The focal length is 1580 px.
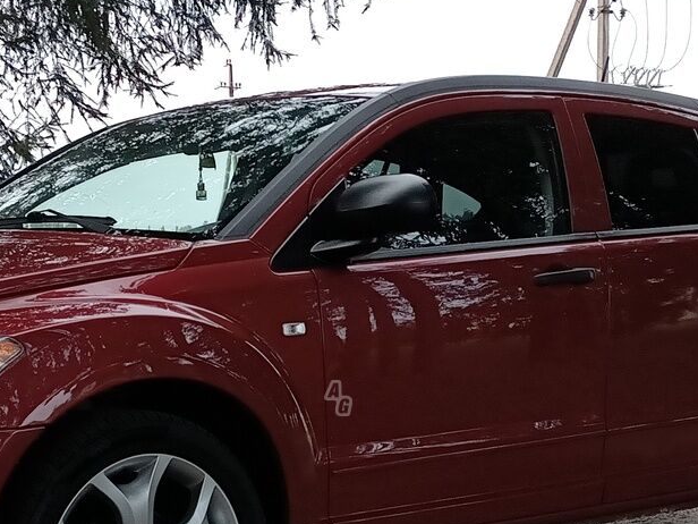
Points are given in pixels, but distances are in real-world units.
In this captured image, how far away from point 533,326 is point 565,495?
59 centimetres

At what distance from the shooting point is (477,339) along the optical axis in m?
4.96

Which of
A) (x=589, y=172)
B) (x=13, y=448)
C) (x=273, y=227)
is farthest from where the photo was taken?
(x=589, y=172)

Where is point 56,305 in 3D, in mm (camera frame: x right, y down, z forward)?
(-768, 116, 4157)

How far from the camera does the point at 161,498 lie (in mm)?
4301

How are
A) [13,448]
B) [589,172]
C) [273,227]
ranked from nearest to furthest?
[13,448], [273,227], [589,172]

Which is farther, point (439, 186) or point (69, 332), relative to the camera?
point (439, 186)

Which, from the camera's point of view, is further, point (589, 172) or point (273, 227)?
point (589, 172)

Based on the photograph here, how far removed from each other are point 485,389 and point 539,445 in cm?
31

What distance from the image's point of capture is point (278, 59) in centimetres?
1044

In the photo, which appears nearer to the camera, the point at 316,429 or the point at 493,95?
the point at 316,429

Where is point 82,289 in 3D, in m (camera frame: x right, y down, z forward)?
(-0.72, 0.08, 4.26)

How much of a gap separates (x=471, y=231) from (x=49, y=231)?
1.34 metres

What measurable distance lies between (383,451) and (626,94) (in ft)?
6.20

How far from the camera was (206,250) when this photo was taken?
451cm

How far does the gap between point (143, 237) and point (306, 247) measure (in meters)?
0.48

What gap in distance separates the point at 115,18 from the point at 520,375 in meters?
5.31

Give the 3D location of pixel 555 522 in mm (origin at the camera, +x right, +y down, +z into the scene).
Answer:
(692, 869, 5250)

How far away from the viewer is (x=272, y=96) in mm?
5564

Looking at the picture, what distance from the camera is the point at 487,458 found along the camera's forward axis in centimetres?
498

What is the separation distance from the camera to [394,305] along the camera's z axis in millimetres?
4769

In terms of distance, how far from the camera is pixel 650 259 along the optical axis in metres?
5.56

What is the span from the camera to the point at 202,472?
4242 millimetres
